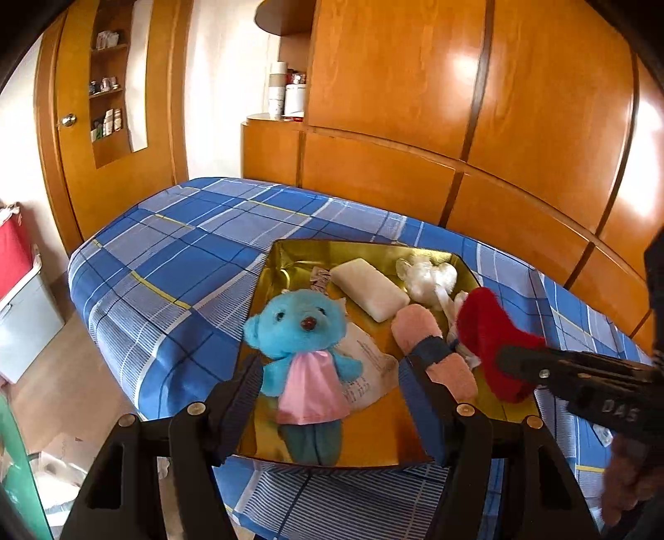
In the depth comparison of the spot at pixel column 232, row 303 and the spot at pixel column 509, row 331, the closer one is the spot at pixel column 509, row 331.
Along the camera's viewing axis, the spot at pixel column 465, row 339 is 0.191 m out.
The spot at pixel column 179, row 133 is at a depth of 1.264 m.
